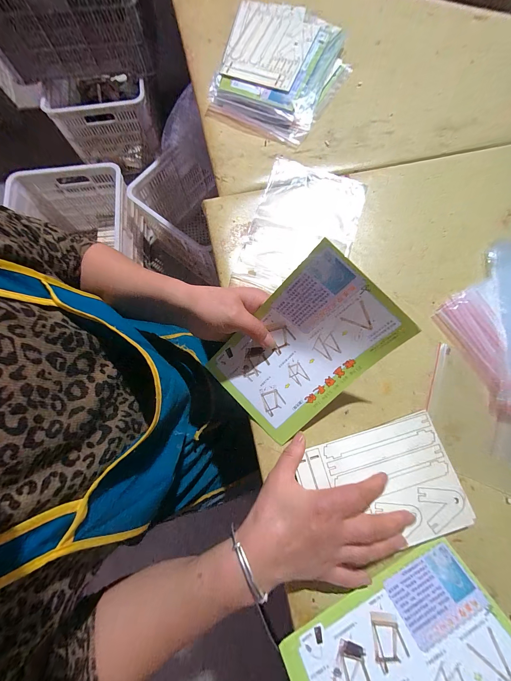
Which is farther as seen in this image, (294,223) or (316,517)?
(294,223)

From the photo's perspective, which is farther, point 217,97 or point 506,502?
point 217,97

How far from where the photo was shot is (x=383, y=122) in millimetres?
462

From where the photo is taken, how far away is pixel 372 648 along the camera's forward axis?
0.849 ft

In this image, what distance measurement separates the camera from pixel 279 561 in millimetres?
240

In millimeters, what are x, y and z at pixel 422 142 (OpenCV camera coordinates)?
(291, -346, 446)

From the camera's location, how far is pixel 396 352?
340 millimetres

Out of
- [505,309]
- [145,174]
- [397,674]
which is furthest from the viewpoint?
[145,174]

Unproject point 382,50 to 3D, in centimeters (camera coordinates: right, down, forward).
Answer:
(26.3, -60.0, 53.0)

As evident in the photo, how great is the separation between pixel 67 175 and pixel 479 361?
4.632 feet

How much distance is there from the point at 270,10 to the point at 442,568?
925 mm

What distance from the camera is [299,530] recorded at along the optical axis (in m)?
0.246

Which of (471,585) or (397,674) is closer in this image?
(397,674)

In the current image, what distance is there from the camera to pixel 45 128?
1.415 m

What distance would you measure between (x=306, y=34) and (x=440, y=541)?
833 mm

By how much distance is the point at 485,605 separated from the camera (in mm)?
261

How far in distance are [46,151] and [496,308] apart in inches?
85.02

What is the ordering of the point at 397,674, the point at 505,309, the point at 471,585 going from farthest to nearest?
1. the point at 505,309
2. the point at 471,585
3. the point at 397,674

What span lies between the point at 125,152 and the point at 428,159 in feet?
4.488

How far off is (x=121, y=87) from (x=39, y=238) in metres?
1.745

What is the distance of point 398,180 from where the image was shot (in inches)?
16.66

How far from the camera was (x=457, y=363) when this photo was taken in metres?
0.352

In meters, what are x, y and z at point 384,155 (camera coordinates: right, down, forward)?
(0.224, -0.320, 0.444)
